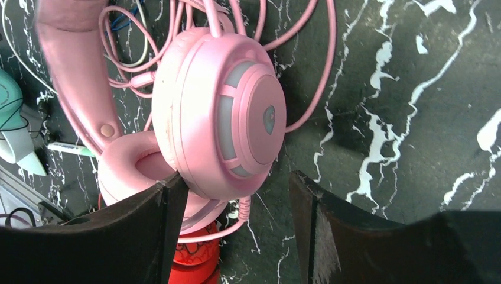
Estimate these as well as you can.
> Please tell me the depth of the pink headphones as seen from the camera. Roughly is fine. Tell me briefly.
Roughly 5 inches from the viewpoint.
